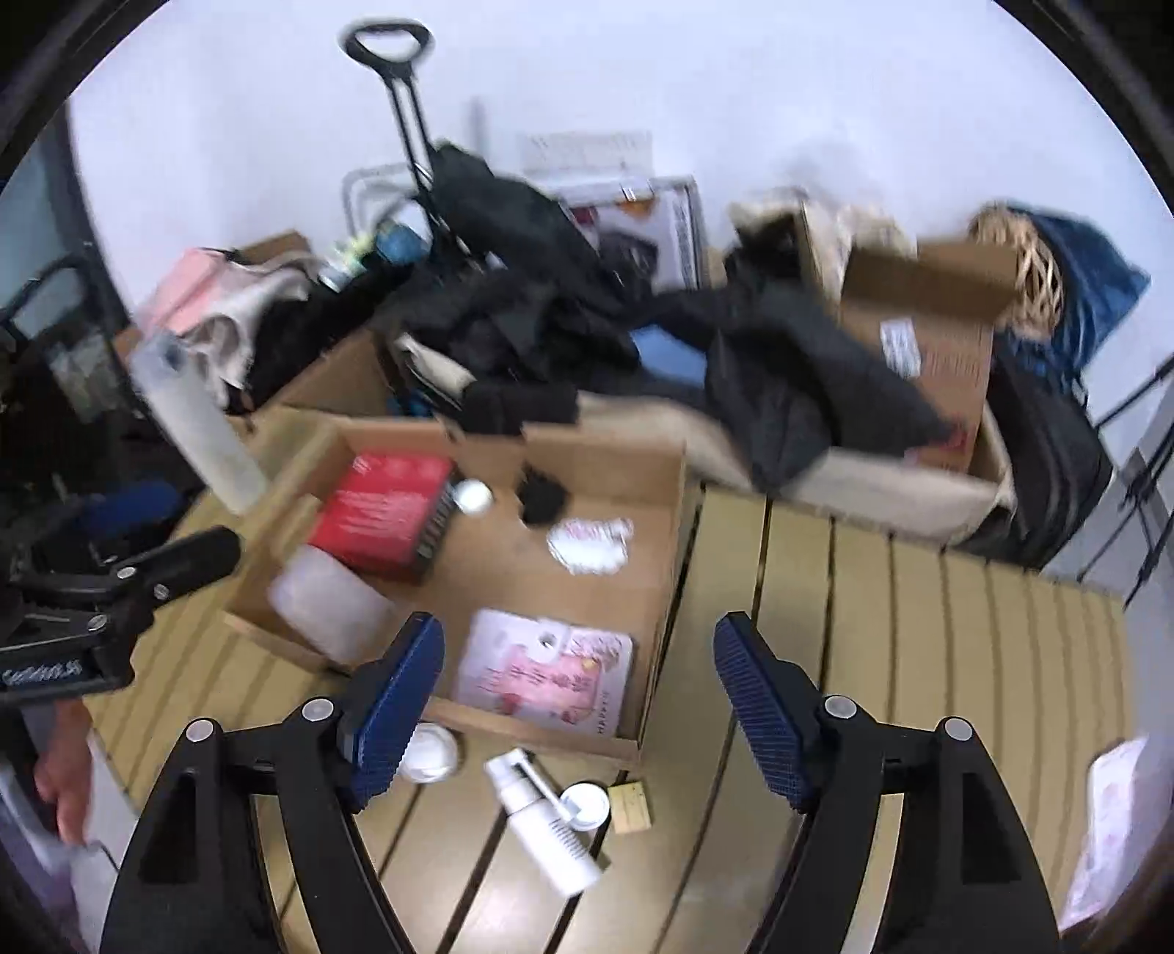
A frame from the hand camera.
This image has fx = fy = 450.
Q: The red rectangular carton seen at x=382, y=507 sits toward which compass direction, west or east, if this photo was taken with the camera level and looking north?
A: west
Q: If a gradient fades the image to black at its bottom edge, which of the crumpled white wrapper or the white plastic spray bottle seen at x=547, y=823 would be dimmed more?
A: the white plastic spray bottle
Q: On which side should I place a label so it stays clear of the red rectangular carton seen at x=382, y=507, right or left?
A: right
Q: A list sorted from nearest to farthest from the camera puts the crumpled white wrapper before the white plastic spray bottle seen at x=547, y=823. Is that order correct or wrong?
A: wrong
